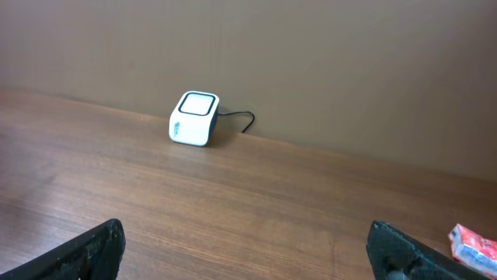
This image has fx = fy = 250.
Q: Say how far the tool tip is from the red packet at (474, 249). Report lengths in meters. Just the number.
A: 0.390
